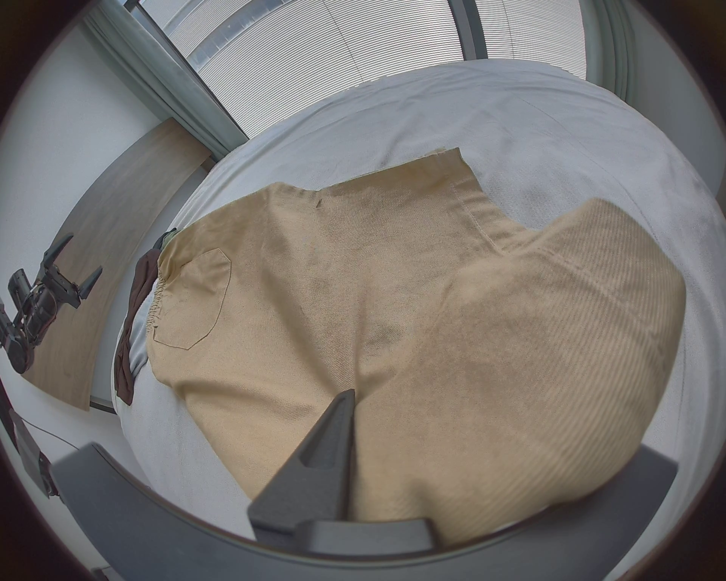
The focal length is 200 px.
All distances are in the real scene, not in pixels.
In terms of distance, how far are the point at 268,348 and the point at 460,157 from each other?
0.719ft

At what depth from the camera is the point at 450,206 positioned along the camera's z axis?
0.470ft

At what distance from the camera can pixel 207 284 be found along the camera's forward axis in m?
0.199

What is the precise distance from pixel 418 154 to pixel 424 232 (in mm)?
111

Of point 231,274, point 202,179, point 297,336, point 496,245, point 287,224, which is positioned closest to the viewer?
point 496,245

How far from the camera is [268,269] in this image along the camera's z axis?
0.503 feet

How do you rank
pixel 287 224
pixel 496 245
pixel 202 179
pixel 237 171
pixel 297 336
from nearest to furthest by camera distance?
pixel 496 245
pixel 297 336
pixel 287 224
pixel 237 171
pixel 202 179

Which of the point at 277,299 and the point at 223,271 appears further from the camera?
the point at 223,271

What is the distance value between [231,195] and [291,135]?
0.791 feet

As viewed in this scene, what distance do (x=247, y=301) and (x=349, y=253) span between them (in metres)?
0.111

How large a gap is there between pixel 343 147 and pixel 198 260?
267 millimetres

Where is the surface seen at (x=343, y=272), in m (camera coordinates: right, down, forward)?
(-0.014, -0.013, 0.143)

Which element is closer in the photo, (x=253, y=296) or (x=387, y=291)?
(x=387, y=291)

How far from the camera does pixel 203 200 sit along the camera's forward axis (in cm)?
53.1

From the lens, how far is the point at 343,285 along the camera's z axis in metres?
0.138

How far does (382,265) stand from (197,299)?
23.2 cm

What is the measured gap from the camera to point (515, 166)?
0.127 m

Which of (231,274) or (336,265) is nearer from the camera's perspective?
(336,265)

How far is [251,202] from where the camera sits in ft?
0.593

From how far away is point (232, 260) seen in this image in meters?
0.192

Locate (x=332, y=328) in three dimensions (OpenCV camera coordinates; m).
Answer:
(-0.019, 0.024, 0.126)

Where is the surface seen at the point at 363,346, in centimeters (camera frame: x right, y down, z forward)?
(0.1, 3.3, 11.6)

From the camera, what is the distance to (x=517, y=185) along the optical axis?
11.9 cm
